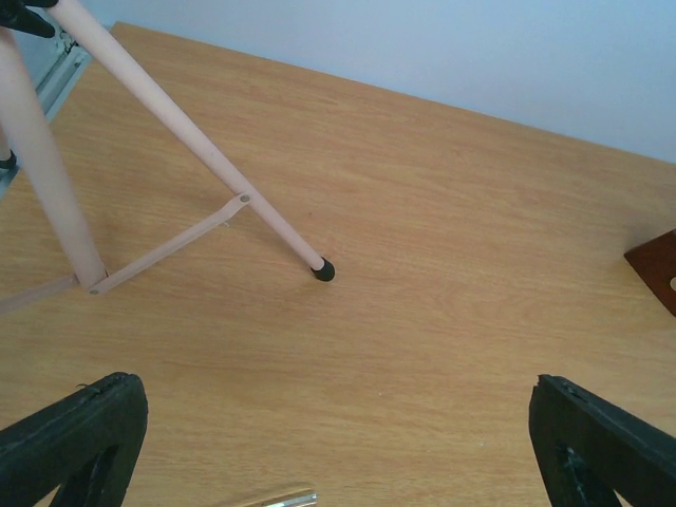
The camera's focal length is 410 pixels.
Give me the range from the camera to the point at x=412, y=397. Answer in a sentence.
Relative to the camera, the point at x=412, y=397 sits at a depth of 37.1 centimeters.
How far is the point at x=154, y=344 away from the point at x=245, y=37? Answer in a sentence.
The vector from the point at x=154, y=344 to the point at x=245, y=37 has a length of 45.2 centimeters.
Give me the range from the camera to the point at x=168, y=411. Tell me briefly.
The point at x=168, y=411 is at a depth of 31.5 centimeters.
